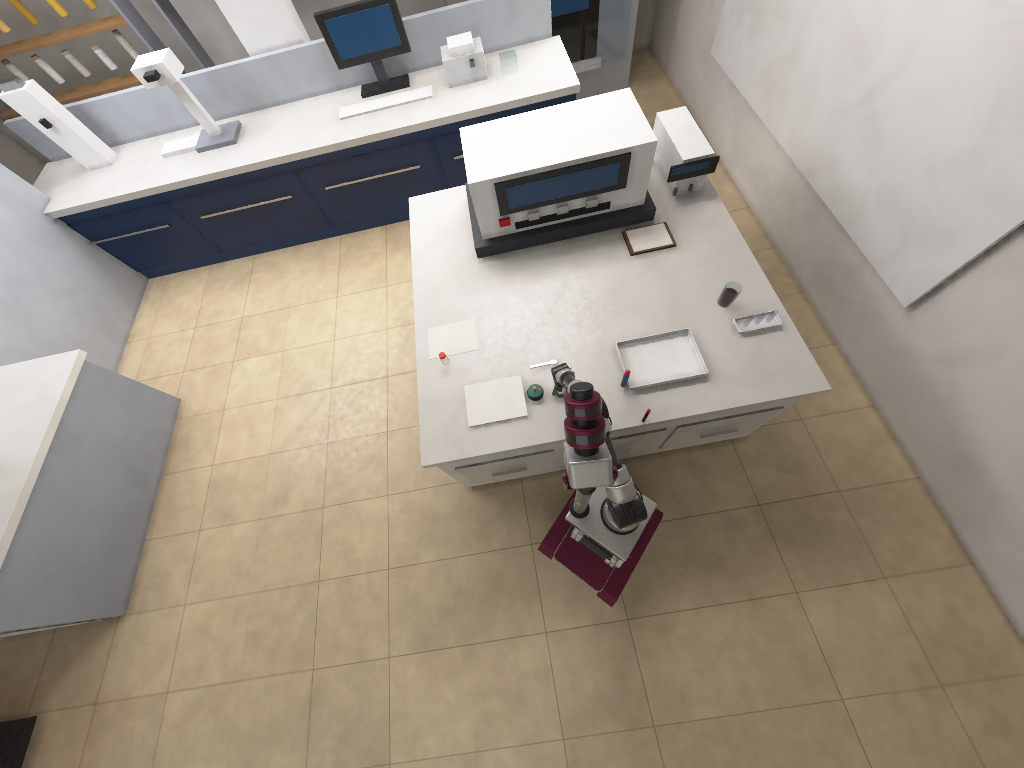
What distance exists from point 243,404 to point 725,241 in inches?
155.02

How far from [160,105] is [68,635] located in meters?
4.403

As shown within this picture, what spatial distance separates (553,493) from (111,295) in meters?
4.747

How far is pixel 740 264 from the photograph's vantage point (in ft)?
7.087

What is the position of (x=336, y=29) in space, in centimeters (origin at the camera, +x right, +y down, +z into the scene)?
(-140.6, -284.0, 297.3)

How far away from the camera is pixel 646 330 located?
2063mm

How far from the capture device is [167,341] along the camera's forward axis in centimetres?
370.8

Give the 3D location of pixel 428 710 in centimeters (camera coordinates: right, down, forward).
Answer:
(-49.2, 192.5, 218.8)

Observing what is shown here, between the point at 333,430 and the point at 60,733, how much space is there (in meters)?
2.455

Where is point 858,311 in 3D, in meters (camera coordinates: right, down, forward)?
(2.377, -0.497, 2.546)

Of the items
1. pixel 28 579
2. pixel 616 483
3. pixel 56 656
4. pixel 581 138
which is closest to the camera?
pixel 616 483

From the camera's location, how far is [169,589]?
268.4 centimetres

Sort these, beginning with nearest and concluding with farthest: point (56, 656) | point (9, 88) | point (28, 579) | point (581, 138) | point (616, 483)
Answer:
point (616, 483) → point (581, 138) → point (28, 579) → point (56, 656) → point (9, 88)

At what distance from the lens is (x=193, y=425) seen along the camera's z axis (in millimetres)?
3248

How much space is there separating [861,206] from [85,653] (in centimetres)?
597.2

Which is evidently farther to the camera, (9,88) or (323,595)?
(9,88)

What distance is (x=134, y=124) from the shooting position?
11.454 ft

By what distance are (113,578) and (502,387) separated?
10.277 ft

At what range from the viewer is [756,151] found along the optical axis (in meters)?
3.209

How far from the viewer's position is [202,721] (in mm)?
2317

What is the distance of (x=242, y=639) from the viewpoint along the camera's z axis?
2481 millimetres

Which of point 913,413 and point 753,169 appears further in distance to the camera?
point 753,169

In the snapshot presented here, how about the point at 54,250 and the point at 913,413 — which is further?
the point at 54,250
